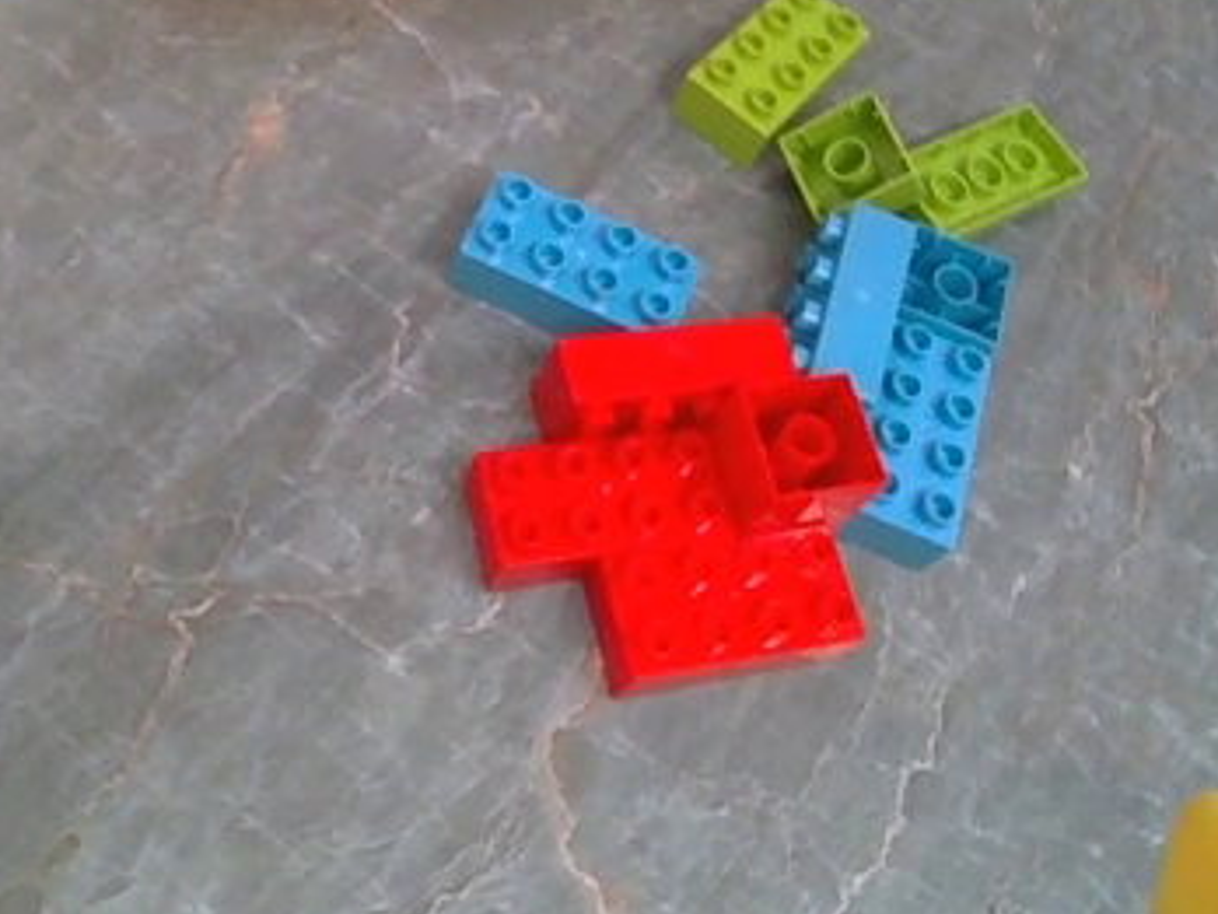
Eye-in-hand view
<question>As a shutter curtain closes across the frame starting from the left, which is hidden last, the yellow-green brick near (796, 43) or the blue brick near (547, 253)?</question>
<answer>The yellow-green brick</answer>
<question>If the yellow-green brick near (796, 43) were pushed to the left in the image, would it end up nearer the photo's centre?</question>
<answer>Yes</answer>
